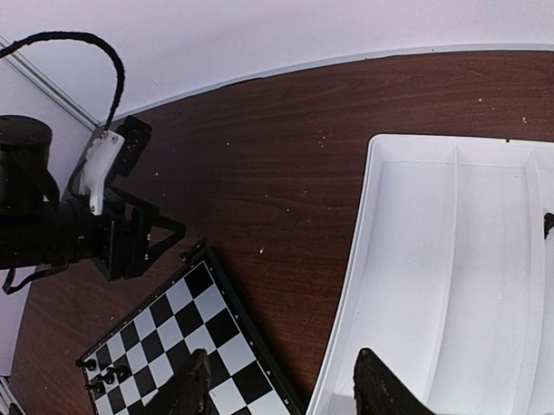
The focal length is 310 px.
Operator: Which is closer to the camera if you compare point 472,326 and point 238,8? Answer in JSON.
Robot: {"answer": "point 472,326"}
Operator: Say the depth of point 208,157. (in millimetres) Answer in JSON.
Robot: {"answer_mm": 437}
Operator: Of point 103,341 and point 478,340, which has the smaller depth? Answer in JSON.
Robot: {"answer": "point 478,340"}
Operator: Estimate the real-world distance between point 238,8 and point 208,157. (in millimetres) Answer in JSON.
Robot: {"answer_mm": 231}
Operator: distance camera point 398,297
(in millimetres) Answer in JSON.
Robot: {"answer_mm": 246}
